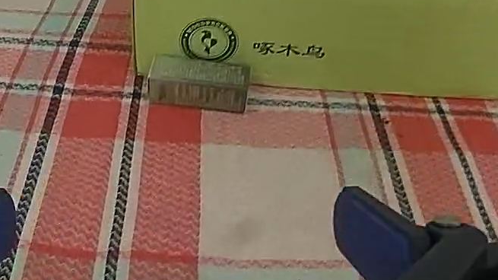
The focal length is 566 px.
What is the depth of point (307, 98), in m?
0.354
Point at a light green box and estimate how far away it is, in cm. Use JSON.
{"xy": [334, 37], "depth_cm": 33.4}
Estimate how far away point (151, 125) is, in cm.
33.3
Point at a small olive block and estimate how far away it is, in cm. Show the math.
Position in the image: (199, 82)
Endpoints: (147, 76), (248, 89)
Size in the image = √((248 − 147)² + (89 − 76)²) = 102 px
Physical size ≈ 6.0 cm
Depth = focal length × physical size / size in the image = 566 × 6.0 / 102 = 33.3 cm
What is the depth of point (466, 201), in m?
0.282
